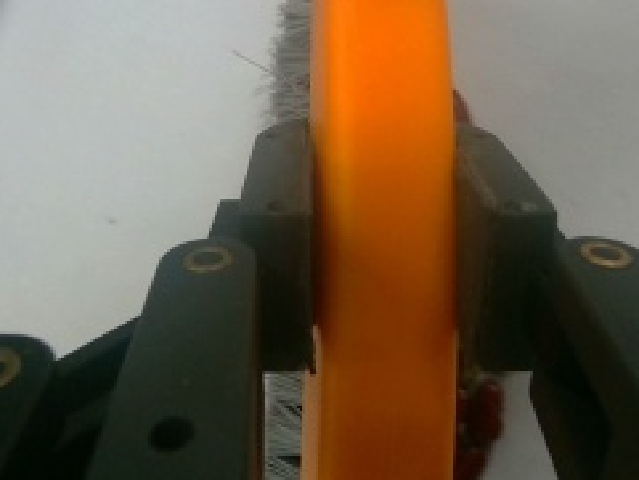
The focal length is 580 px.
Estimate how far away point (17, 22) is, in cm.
22.6
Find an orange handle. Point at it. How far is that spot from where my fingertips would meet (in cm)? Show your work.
Where the fingertips would meet: at (376, 208), depth ~ 11.2 cm
Orange handle: at (380, 393), depth ~ 8.0 cm
Forward = object depth - fingertip depth = 8.0 - 11.2 = -3.2 cm
Right of the fingertips ~ -0.2 cm
Down from the fingertips ~ 2.4 cm
Total distance = sqrt(forward**2 + right**2 + down**2) = sqrt((-3.2)**2 + (-0.2)**2 + 2.4**2) = 4.0 cm
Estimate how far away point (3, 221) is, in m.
0.202
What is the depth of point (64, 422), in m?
0.062
